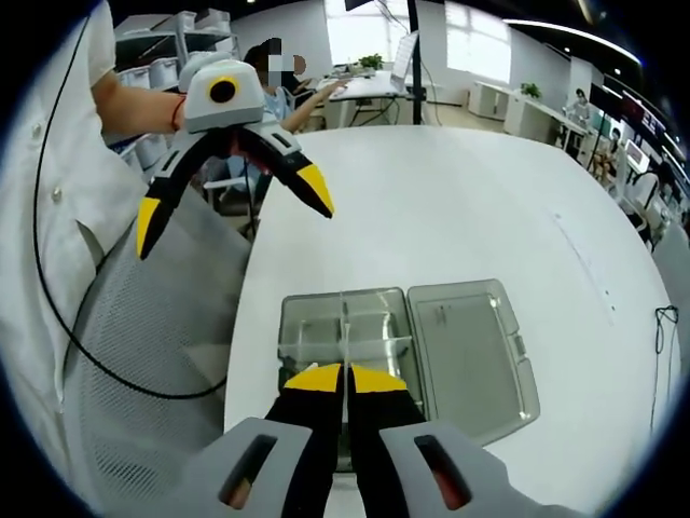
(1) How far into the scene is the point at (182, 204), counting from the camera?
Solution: 23.1 cm.
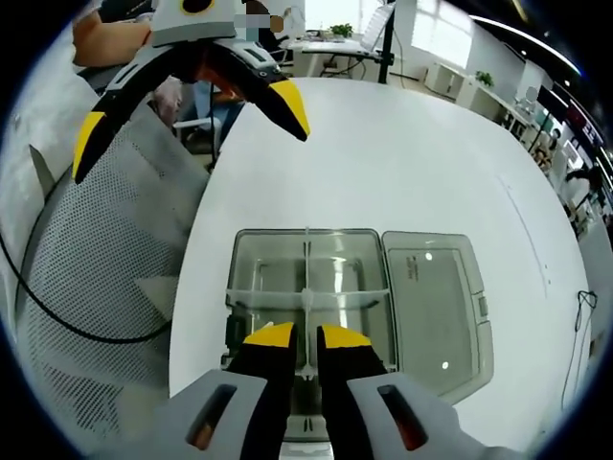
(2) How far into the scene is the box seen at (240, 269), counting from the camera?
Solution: 15.1 cm.
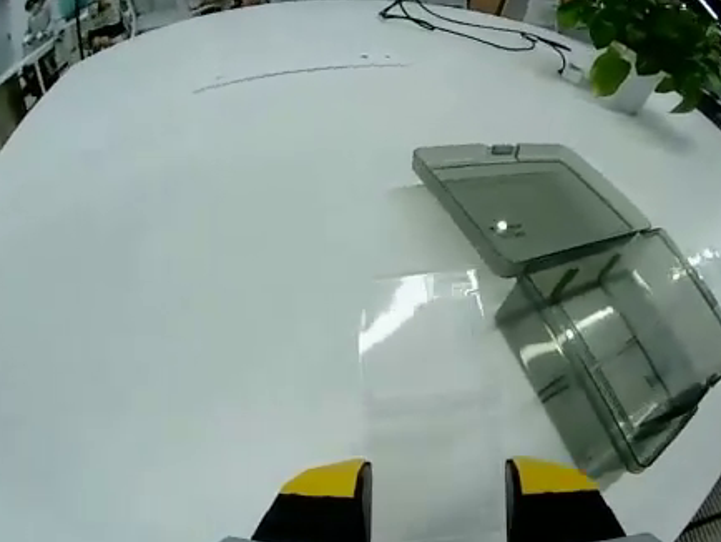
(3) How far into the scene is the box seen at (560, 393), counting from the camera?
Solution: 13.9 cm.
